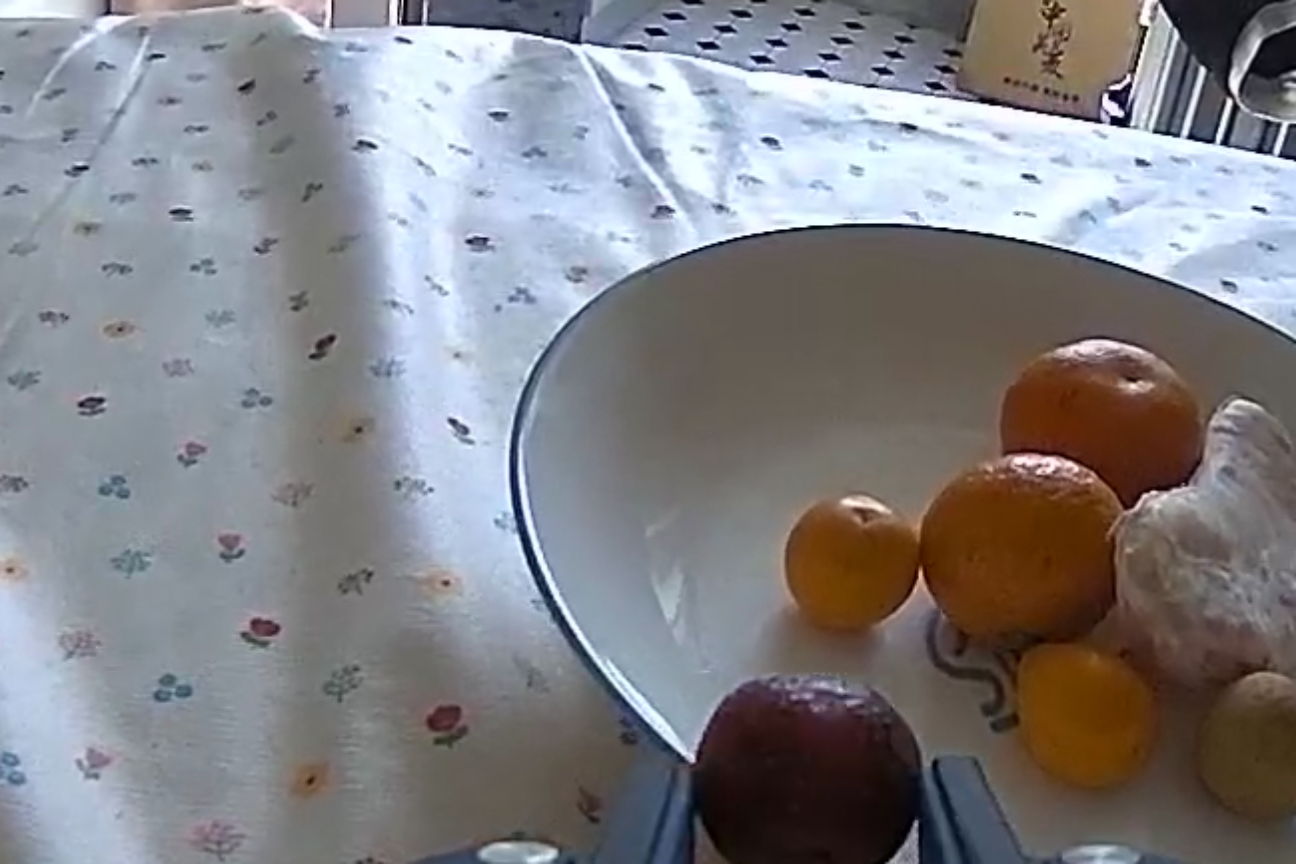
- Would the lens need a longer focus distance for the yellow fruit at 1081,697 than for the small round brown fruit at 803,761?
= yes
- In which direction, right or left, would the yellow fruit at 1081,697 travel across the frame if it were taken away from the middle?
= right
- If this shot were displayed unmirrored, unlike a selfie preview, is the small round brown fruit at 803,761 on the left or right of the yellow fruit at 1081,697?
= left
